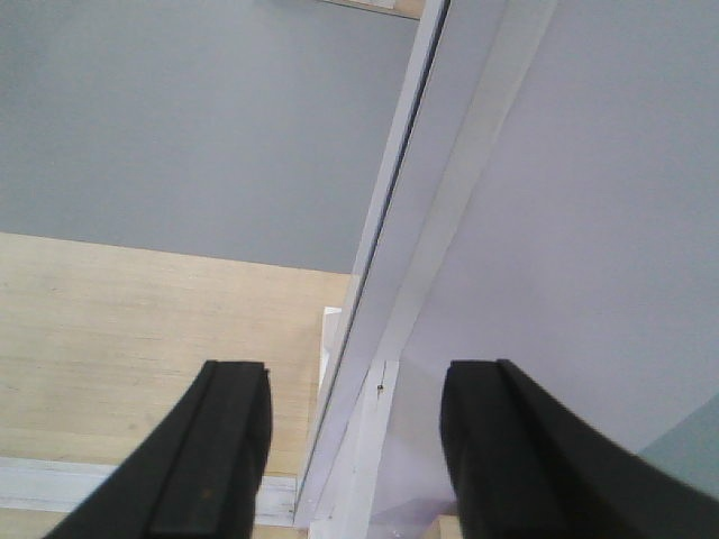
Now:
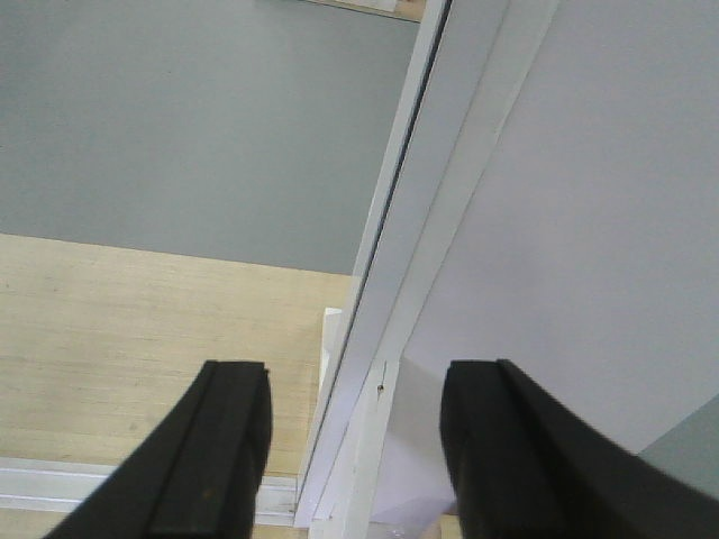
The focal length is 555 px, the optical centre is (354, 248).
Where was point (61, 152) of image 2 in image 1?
[60, 151]
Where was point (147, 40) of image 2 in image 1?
[147, 39]
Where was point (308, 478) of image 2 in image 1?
[307, 478]
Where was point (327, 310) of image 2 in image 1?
[326, 309]
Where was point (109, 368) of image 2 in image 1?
[108, 368]
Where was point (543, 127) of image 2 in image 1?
[543, 125]
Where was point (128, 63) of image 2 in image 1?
[128, 62]
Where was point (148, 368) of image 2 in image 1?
[148, 368]
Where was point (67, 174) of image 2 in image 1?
[67, 173]
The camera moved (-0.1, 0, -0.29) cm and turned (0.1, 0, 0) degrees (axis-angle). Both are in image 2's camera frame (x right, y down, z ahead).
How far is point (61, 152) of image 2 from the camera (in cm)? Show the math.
Match in image 1: (60, 151)
Lens distortion: small
Without the rotation = (60, 151) rotated by (-0.1, 0, 0) degrees = (60, 152)
Parallax in x = 60 - 61 = -1 px, too small to triangulate
Depth ≈ 169.0 cm
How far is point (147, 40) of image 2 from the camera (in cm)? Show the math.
Match in image 1: (147, 39)
Lens distortion: small
Without the rotation = (147, 39) rotated by (-0.1, 0, 0) degrees = (147, 40)
Parallax in x = 147 - 147 = 0 px, too small to triangulate
Depth ≈ 217.4 cm
